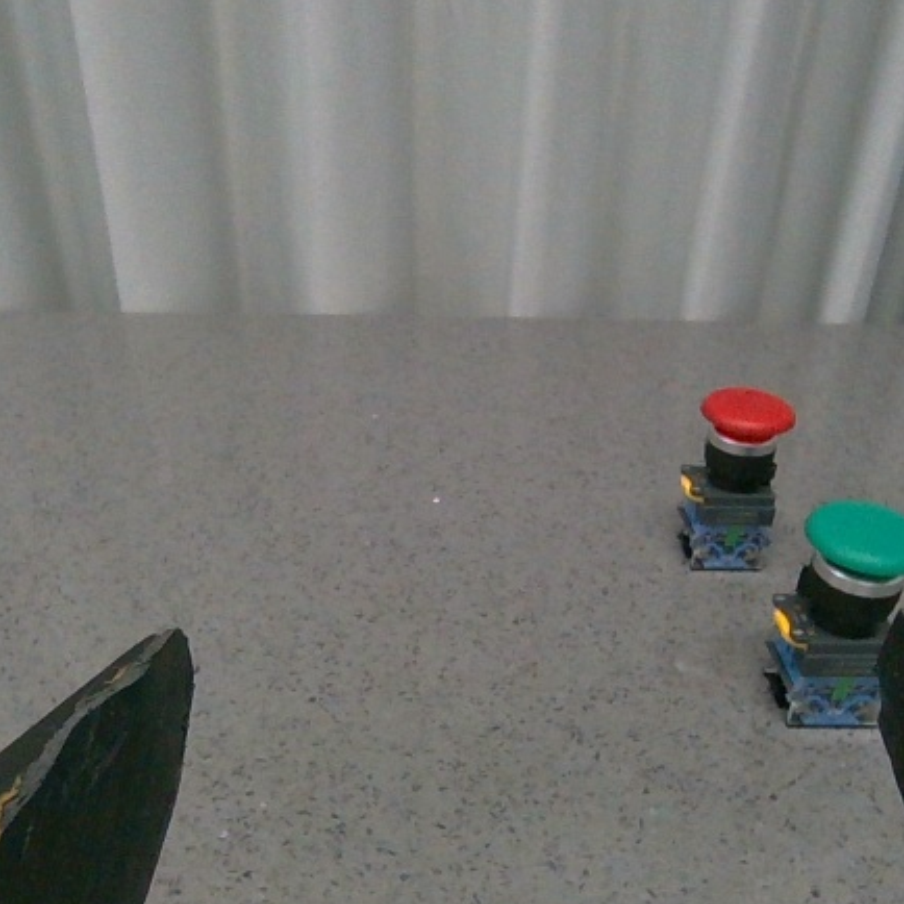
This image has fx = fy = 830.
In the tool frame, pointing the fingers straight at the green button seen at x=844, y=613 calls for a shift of 12 centimeters right and 11 centimeters down.
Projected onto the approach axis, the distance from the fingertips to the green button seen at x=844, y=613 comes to 14 centimeters.
